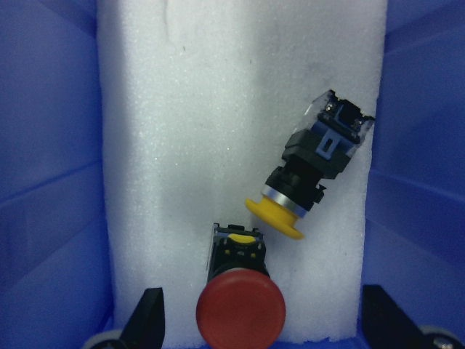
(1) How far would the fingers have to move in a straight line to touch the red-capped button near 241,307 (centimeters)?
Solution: 2.2
